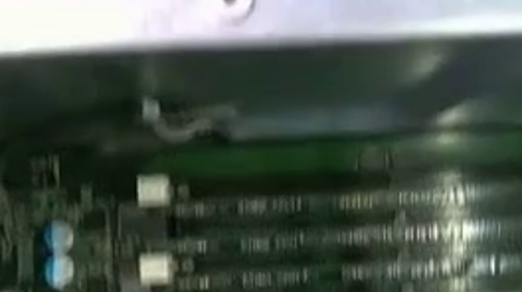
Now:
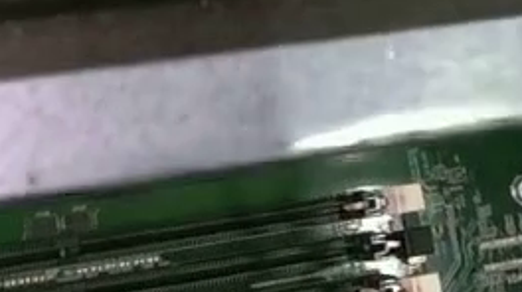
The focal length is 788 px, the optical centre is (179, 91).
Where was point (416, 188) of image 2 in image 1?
out of view
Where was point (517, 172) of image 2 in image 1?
out of view
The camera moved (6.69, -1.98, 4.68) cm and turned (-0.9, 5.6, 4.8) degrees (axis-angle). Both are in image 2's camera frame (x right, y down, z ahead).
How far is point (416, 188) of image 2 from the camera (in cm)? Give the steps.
In image 1: out of view, so can't triangulate
Depth by eye: about 18.2 cm
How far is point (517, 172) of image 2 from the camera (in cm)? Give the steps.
In image 1: out of view, so can't triangulate
Depth by eye: about 20.4 cm
